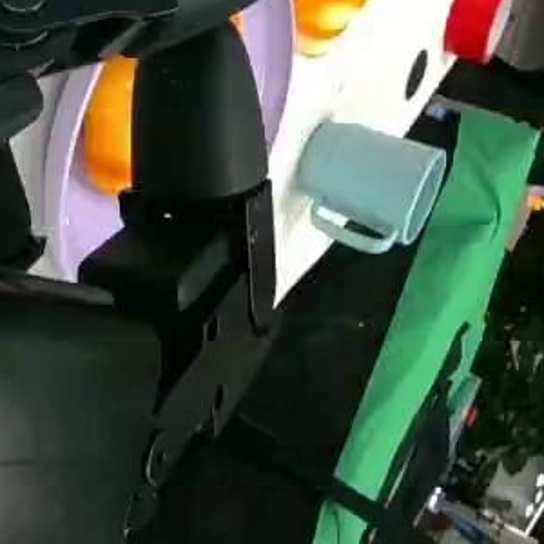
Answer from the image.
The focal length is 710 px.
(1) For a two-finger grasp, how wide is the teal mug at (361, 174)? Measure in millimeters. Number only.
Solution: 113
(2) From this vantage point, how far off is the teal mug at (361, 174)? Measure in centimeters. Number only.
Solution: 53.5
